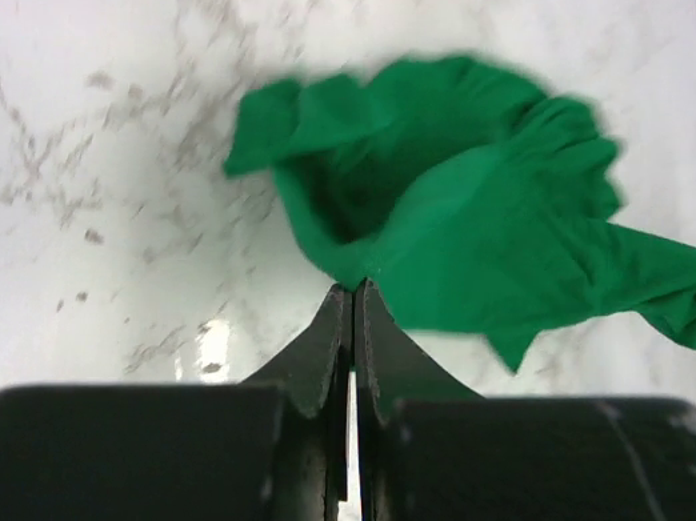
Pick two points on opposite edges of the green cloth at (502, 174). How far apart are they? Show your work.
Actual size ≈ 22.0 cm
Edges: (444, 329), (536, 85)
Apparent size = √((536 - 444)² + (329 - 85)²) = 261 px
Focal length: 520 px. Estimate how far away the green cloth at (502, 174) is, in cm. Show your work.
Depth = focal length · actual size / apparent size = 520 · 22.0 / 261 = 43.8 cm
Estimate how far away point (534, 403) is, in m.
0.033
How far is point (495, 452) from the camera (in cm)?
3.1
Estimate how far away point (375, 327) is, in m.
0.105
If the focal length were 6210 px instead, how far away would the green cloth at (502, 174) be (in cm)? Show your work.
Depth = focal length · actual size / apparent size = 6210 · 22.0 / 261 = 523.4 cm
